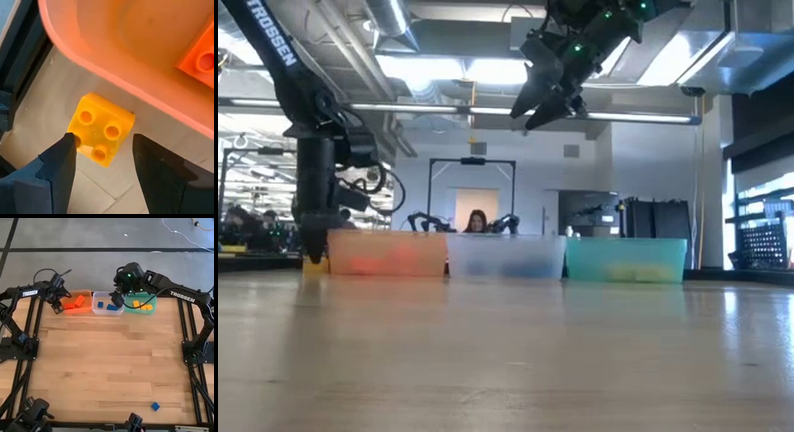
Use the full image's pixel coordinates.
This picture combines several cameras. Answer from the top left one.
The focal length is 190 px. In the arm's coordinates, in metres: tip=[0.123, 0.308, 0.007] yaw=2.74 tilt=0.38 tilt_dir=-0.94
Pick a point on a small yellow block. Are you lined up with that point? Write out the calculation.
Small yellow block: pixel (101, 127)
Going straight down, the gripper lands at: (105, 142)
Offset right in the image ≈ -0.001 m
Offset up in the image ≈ 0.010 m
Image right, in the arm's axes = (cos(yaw), sin(yaw)) = (cos(2.74), sin(2.74)) = (-0.920, 0.391)
Image up, in the arm's axes = (-sin(yaw), cos(yaw)) = (-0.391, -0.920)
Move = offset right × image right + offset up × image up = -0.001 × (-0.920, 0.391) + 0.010 × (-0.391, -0.920) = (-0.003, -0.010) m
New position = tip + move = (0.123, 0.308) + (-0.003, -0.010) = (0.120, 0.298) m
Length of the move = √((-0.003)² + (-0.010)²) = 0.010 m
Lined up (within 0.02 m)? 0.010 < 0.02, so yes
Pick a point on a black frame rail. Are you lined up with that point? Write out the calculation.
Black frame rail: pixel (22, 52)
Going straight down, the gripper lands at: (105, 142)
Offset right in the image ≈ -0.051 m
Offset up in the image ≈ 0.052 m
Image right, in the arm's axes = (cos(yaw), sin(yaw)) = (cos(2.74), sin(2.74)) = (-0.920, 0.391)
Image up, in the arm's axes = (-sin(yaw), cos(yaw)) = (-0.391, -0.920)
Move = offset right × image right + offset up × image up = -0.051 × (-0.920, 0.391) + 0.052 × (-0.391, -0.920) = (0.027, -0.068) m
New position = tip + move = (0.123, 0.308) + (0.027, -0.068) = (0.150, 0.240) m
Length of the move = √(0.027² + (-0.068)²) = 0.073 m
Lined up (within 0.02 m)? 0.073 ≥ 0.02, so no
